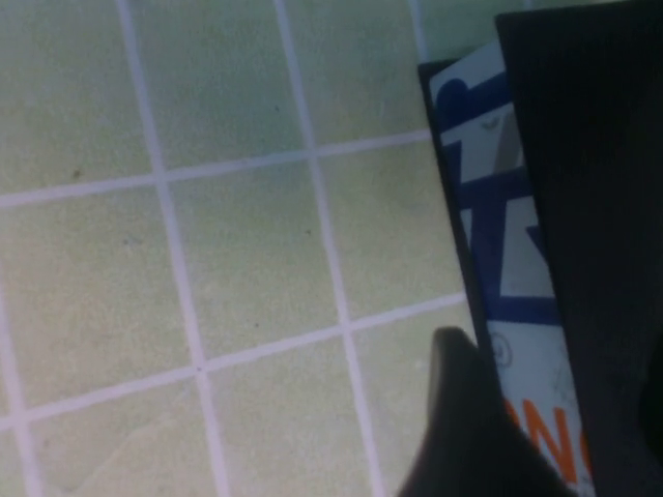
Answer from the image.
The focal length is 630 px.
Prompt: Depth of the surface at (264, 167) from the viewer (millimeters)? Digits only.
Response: 163

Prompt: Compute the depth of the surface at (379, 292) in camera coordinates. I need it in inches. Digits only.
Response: 6.8

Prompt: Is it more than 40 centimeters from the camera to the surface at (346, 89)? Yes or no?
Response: no

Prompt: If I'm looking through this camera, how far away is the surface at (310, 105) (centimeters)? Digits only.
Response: 16.9

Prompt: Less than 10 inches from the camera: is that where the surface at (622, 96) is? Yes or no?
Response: yes

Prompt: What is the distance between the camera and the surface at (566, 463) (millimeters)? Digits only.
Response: 160

